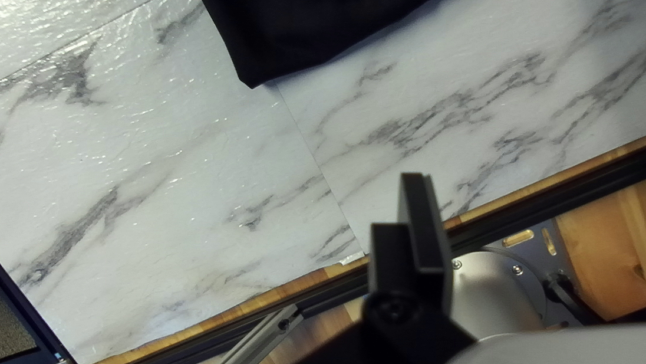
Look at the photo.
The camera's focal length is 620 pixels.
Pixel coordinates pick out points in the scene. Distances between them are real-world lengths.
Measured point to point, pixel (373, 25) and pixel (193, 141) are 18.2cm apart.
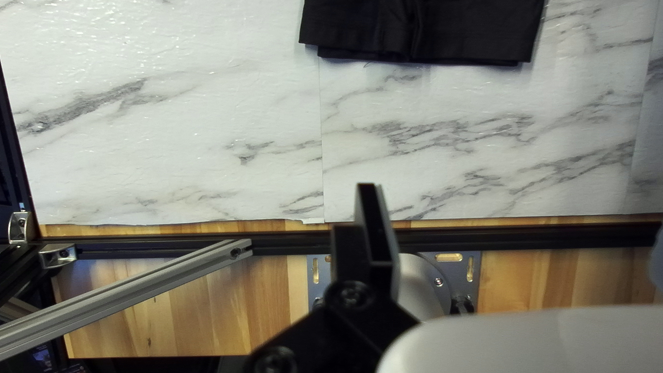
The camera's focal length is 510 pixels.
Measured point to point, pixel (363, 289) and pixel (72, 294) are 56.1cm apart.
